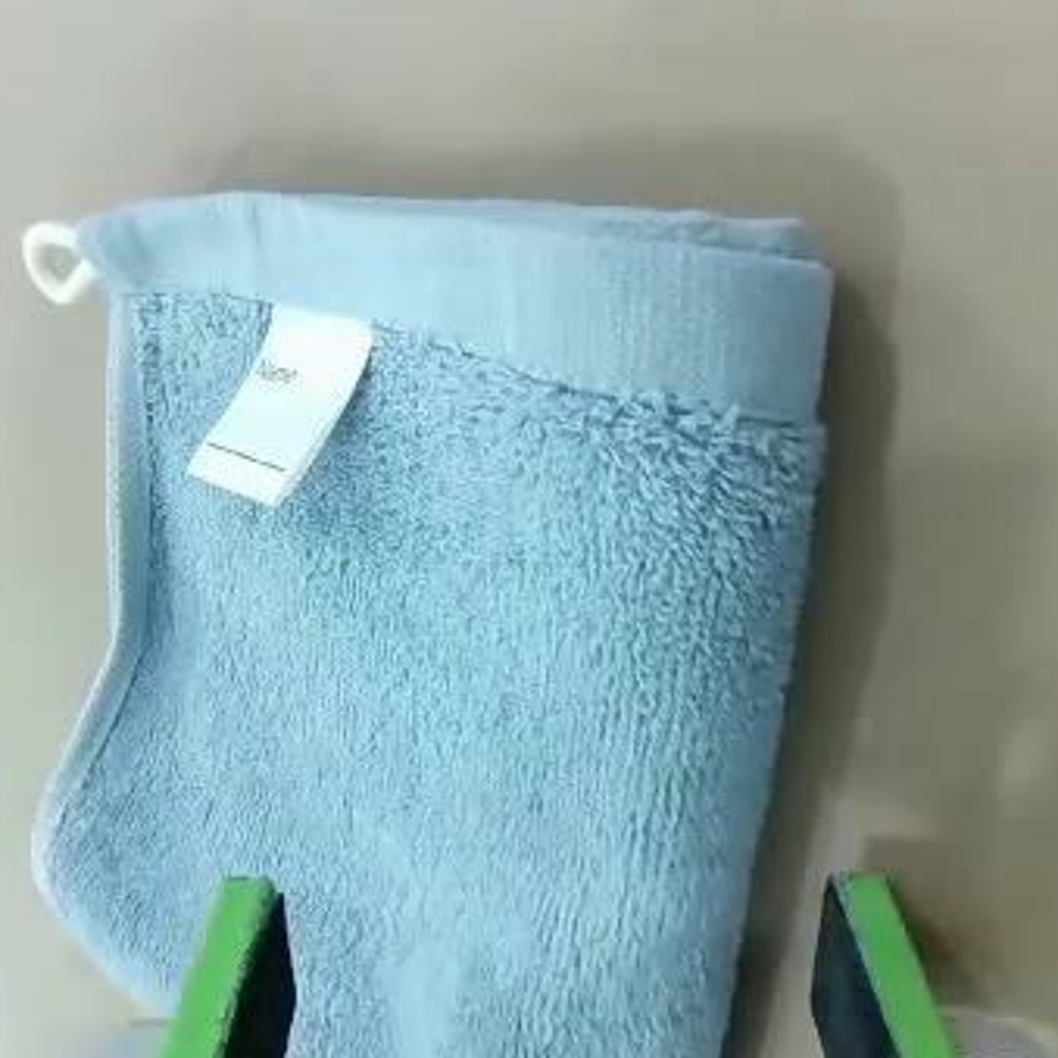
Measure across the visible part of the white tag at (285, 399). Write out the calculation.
Actual span ~ 3.4 cm
Endpoints: (237, 491), (331, 315)
Span in the image = sqrt((331 - 237)**2 + (491 - 315)**2) = 200 px
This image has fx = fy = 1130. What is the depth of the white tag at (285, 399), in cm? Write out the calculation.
Depth = focal length * actual span / span in the image = 1130 * 3.4 / 200 = 19.2 cm
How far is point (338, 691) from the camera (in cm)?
19.2
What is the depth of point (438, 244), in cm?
15.4
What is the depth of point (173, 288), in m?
0.207
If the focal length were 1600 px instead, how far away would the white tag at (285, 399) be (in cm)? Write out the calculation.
Depth = focal length * actual span / span in the image = 1600 * 3.4 / 200 = 27.2 cm
